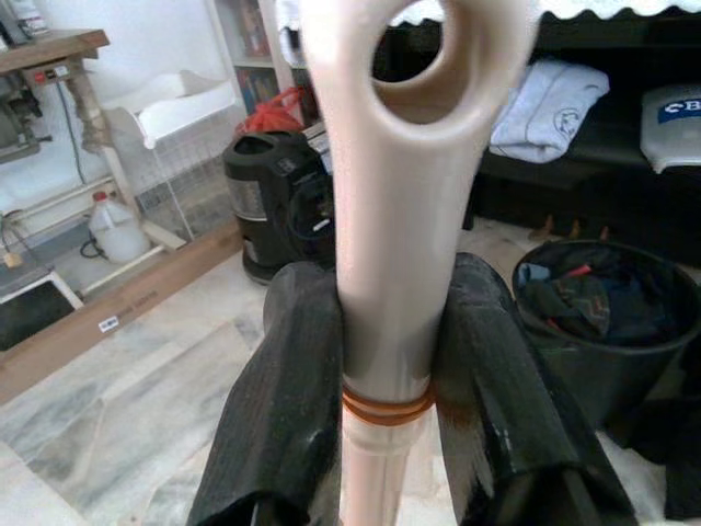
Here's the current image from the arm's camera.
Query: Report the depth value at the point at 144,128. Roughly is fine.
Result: about 1230 millimeters
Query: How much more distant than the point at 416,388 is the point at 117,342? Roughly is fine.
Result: about 1134 millimeters
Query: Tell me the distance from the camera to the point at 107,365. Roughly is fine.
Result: about 1163 millimeters
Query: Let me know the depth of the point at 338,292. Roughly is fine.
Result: about 83 millimeters
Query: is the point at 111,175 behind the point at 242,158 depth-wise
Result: yes
